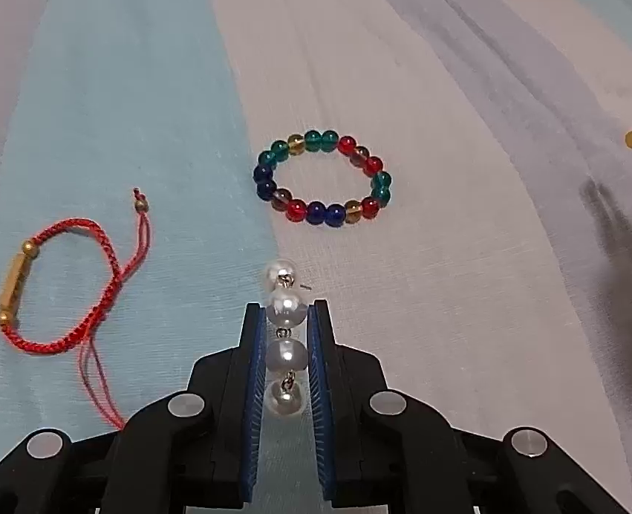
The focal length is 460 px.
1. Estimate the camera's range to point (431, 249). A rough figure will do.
I'd estimate 22 centimetres.
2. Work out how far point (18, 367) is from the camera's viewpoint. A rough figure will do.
Roughly 16 centimetres.
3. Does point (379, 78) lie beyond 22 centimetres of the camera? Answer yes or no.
yes
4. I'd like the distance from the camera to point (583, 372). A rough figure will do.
Estimated at 20 centimetres.
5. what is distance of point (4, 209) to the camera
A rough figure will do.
The depth is 20 centimetres.
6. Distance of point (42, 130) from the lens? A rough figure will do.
About 23 centimetres.
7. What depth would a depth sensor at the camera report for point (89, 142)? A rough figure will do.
Its depth is about 22 centimetres.
